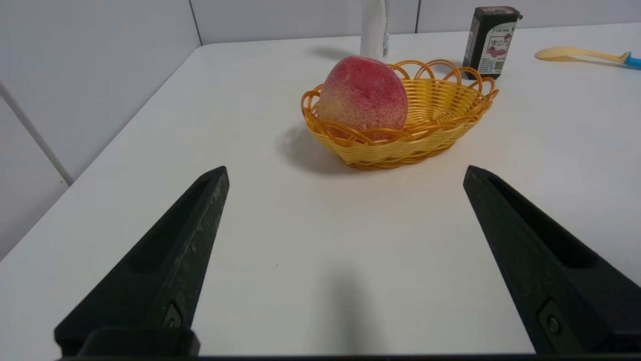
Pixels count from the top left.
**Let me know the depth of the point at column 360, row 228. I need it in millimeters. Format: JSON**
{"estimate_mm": 242}

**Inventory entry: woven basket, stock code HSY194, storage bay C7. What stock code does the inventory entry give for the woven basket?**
The inventory entry gives the stock code HSY194.

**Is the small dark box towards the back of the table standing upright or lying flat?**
The small dark box is standing upright.

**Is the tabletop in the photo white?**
Yes, the tabletop is white.

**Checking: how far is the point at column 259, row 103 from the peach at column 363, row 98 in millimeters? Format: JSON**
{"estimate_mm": 200}

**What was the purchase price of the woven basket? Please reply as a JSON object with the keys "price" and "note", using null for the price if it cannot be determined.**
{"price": null, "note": "The purchase price of the basket cannot be determined from the photo."}

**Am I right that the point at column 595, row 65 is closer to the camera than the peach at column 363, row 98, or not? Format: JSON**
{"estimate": false}

